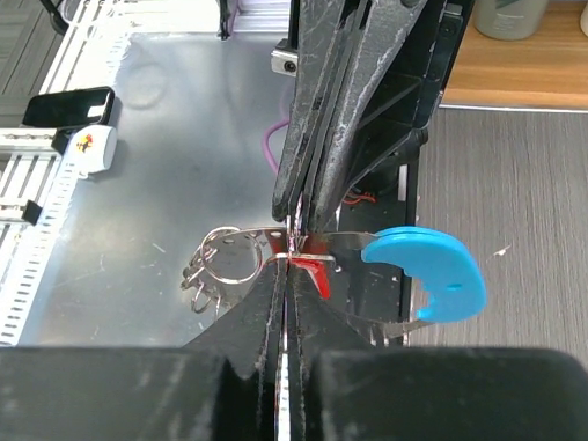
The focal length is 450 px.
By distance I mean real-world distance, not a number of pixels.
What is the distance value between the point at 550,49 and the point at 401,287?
0.400 meters

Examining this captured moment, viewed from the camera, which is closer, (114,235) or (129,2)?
(114,235)

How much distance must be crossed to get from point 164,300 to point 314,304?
0.489 m

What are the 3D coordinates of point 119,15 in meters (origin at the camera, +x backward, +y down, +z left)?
(-0.783, -0.356, 0.303)

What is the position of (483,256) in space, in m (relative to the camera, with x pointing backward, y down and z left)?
(-0.529, 0.042, -0.222)

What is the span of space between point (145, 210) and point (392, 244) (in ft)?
1.707

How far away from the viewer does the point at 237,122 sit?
2.151 ft

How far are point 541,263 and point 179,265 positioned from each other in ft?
1.416

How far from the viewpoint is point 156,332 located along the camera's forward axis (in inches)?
21.39

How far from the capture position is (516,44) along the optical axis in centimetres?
63.2

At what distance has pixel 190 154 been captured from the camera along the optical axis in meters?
0.642

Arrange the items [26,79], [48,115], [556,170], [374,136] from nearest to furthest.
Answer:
[374,136]
[556,170]
[48,115]
[26,79]

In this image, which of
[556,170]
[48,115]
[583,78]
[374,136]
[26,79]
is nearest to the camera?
[374,136]

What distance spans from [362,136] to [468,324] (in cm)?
38.7

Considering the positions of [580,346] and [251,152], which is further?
[251,152]

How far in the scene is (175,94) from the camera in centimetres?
69.4

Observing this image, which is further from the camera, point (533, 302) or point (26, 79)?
point (26, 79)

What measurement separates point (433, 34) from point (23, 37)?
7.596 feet

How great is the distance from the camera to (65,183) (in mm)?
651

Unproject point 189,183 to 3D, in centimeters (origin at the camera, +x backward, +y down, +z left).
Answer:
(-62.3, -5.1, 14.4)

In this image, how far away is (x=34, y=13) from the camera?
6.695 feet

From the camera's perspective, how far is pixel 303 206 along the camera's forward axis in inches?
5.92

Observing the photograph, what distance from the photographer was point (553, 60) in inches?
24.11
